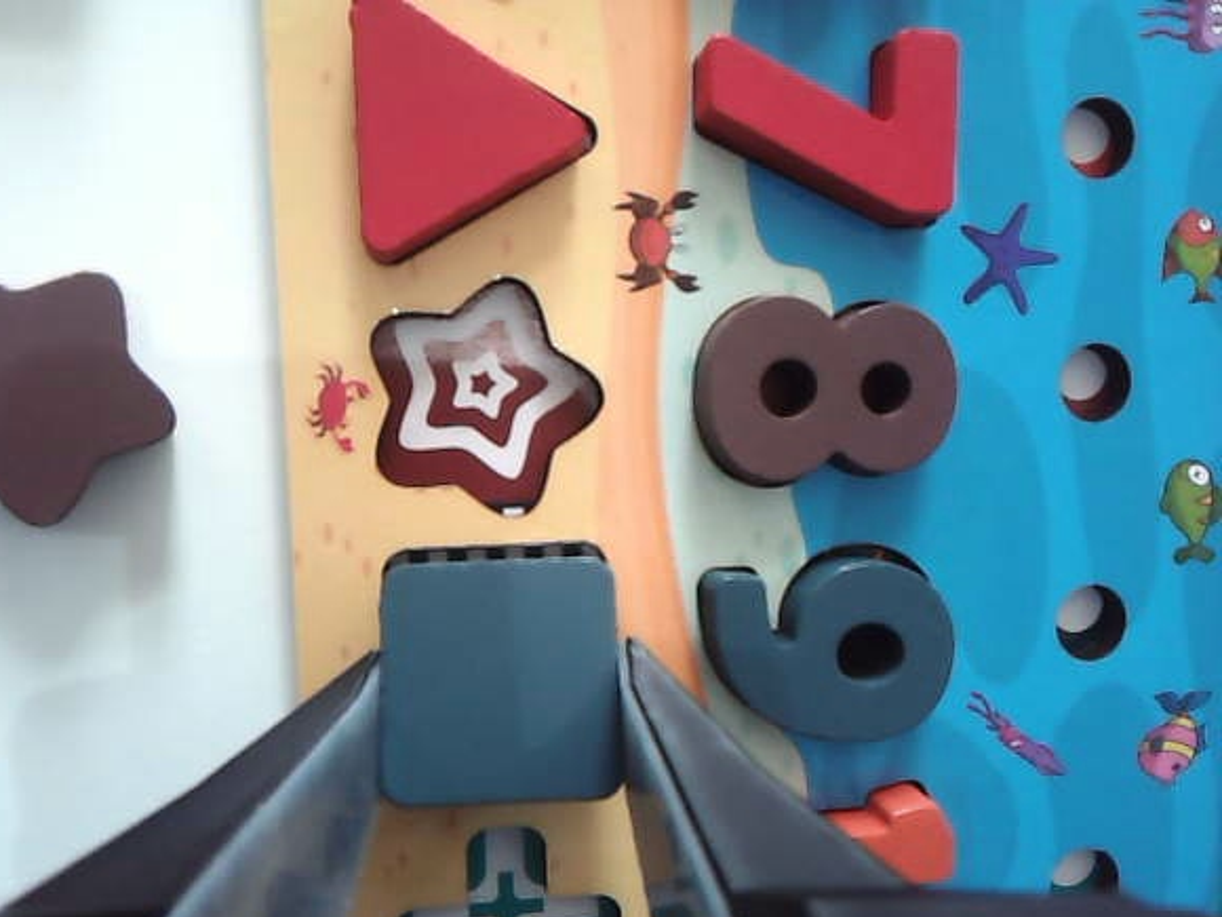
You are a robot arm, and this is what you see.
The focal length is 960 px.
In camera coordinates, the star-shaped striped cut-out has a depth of 6 inches.
